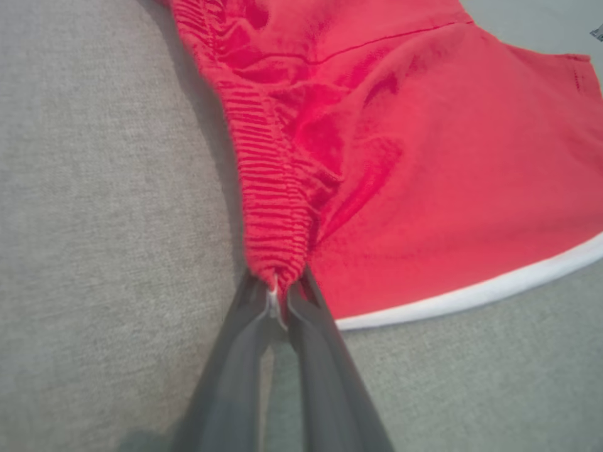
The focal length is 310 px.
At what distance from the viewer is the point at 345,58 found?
164 mm

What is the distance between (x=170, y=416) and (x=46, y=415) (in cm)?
3.1

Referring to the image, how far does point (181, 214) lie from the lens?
0.349 feet

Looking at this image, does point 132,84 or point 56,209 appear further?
point 132,84

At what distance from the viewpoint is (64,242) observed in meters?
0.090

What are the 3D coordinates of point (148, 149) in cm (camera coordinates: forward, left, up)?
(11.4, 5.8, 2.9)

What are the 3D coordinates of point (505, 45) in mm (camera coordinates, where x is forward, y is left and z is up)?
(244, -156, 139)

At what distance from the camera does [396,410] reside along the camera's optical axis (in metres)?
0.106

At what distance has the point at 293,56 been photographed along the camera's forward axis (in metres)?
0.155

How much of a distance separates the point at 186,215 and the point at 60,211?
0.039m

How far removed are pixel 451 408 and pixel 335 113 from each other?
0.126 m

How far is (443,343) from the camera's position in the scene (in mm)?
123

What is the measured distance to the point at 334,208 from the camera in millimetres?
120

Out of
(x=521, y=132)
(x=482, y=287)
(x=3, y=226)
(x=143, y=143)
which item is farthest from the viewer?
(x=521, y=132)

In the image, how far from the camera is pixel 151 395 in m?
0.081

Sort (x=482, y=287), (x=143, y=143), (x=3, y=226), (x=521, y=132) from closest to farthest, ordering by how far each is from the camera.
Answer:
(x=3, y=226) < (x=143, y=143) < (x=482, y=287) < (x=521, y=132)

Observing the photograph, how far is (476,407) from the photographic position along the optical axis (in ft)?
0.388

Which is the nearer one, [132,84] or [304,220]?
[304,220]

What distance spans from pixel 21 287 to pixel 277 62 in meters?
0.134

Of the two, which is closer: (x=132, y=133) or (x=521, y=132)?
(x=132, y=133)

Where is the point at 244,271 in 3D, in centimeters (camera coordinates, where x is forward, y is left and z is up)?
(9.8, 1.8, -1.5)

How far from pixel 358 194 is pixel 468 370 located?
83 millimetres

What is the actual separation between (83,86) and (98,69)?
0.013 m
